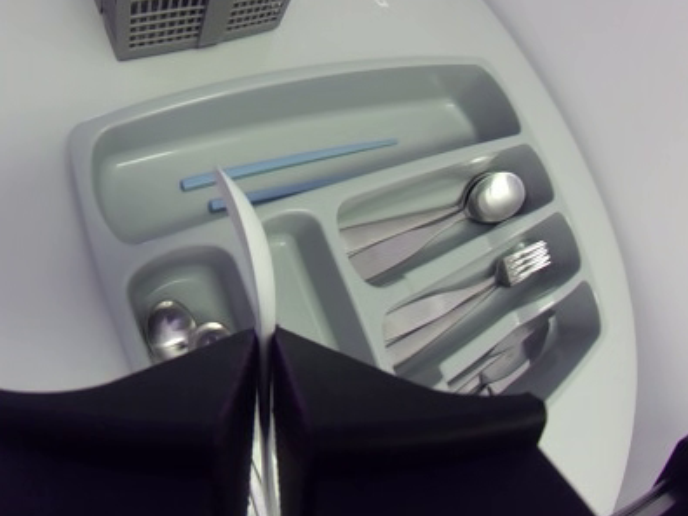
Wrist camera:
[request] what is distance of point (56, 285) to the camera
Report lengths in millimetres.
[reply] 181 mm.
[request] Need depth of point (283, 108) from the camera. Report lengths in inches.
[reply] 10.0 in.
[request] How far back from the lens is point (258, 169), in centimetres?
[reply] 25.3 cm.
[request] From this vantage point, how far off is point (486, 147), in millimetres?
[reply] 287 mm.
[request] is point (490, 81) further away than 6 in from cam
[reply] Yes.
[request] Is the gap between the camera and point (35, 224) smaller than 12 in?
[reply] Yes.
